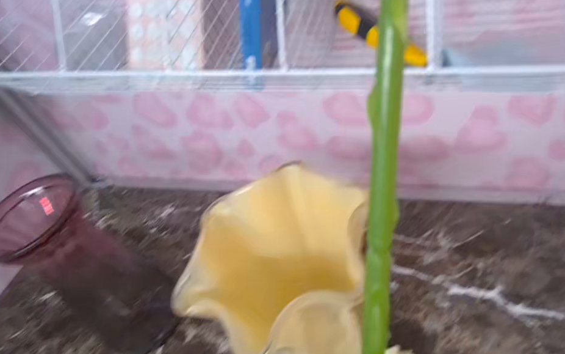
<question>Estimate the camera's range to the point at x=459, y=197.
A) 534 mm
B) 832 mm</question>
<answer>A) 534 mm</answer>
<question>how far away is the point at x=320, y=236 from the camera in this shot
A) 176 mm
B) 365 mm</question>
<answer>B) 365 mm</answer>
<question>In this picture, how far from the camera is the point at x=403, y=229?
A) 263 mm
B) 533 mm</question>
<answer>B) 533 mm</answer>
